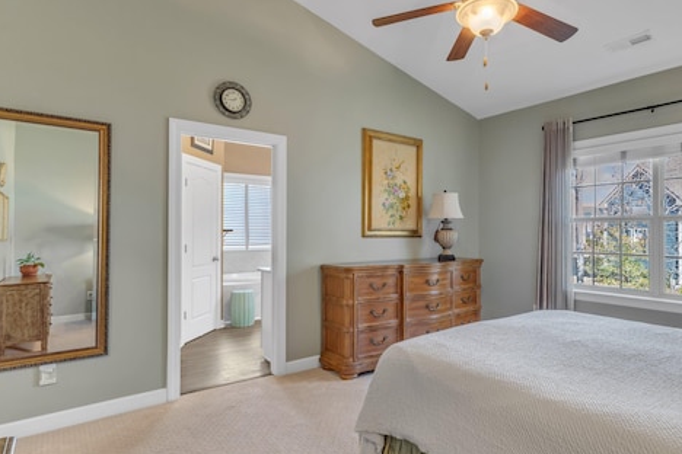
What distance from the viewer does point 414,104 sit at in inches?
177

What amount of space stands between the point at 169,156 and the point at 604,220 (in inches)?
156

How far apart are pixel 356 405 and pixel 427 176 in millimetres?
2603

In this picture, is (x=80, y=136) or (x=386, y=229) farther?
(x=386, y=229)

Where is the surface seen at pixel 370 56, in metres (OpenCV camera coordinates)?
(0.32, -1.73, 4.22)

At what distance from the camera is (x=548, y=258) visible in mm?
4014

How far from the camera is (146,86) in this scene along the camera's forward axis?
3225 millimetres

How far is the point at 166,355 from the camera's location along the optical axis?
3283 mm

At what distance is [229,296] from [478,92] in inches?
170

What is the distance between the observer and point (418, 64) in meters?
4.21

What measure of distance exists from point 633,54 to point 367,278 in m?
2.95

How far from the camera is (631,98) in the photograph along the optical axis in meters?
3.53

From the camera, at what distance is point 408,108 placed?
14.7 ft

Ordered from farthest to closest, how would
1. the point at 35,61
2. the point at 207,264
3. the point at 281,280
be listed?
1. the point at 207,264
2. the point at 281,280
3. the point at 35,61

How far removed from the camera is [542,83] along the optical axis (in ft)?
12.9

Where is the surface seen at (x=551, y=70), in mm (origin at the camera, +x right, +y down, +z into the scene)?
(1988, -1476, 3701)

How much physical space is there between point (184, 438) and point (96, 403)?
2.57 feet

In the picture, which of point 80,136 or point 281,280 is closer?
point 80,136

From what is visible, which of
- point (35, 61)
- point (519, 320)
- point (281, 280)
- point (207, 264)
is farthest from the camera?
point (207, 264)

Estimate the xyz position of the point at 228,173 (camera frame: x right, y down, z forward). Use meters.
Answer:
(-1.68, -0.81, 6.59)

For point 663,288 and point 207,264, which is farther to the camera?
point 207,264

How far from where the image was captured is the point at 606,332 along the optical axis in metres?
1.88

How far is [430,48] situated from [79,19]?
274 centimetres
